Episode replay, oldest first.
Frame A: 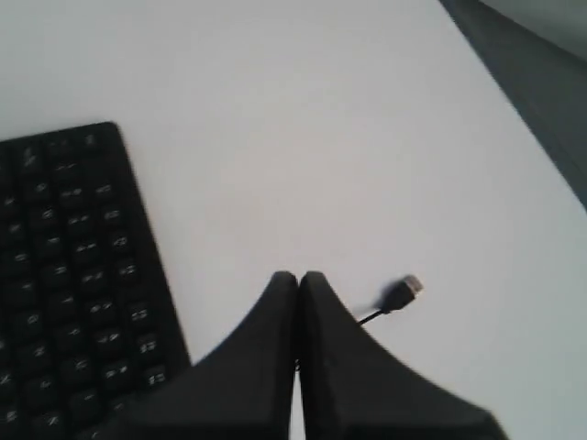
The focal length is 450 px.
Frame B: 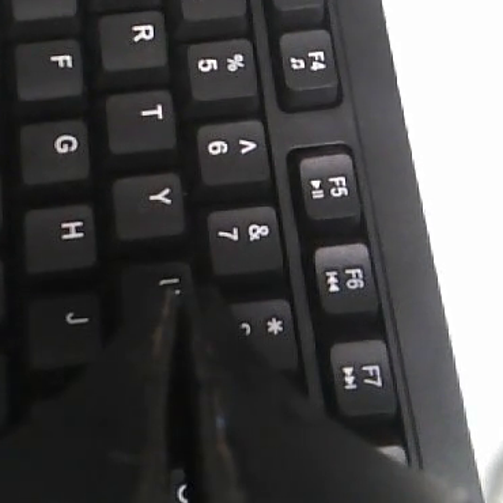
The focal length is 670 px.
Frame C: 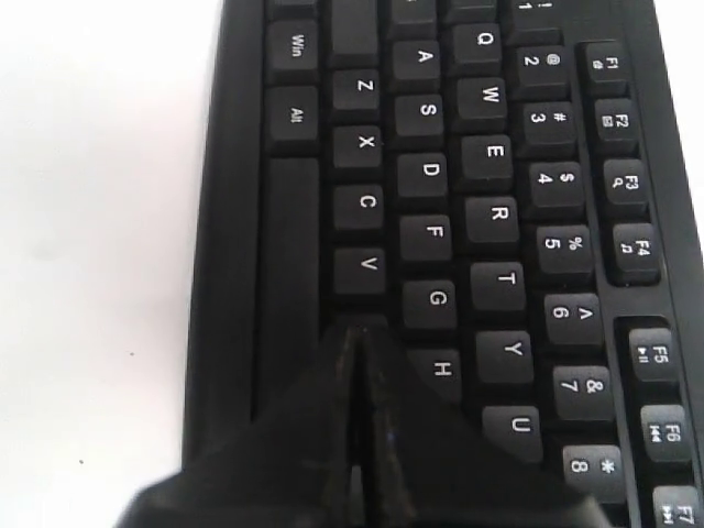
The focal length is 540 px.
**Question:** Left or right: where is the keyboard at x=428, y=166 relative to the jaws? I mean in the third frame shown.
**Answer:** For the keyboard at x=428, y=166, it's right.

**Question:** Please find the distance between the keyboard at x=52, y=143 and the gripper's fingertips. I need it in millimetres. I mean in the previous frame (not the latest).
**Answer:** About 55 mm from the keyboard at x=52, y=143.

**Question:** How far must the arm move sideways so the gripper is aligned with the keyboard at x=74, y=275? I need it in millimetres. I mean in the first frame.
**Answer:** It comes to 129 mm to the left.

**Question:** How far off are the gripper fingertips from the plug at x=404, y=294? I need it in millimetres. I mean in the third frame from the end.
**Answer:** 225 mm away.

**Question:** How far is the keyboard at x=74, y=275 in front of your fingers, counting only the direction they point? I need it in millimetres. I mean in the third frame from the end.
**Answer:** Roughly 138 mm ahead of the tips.

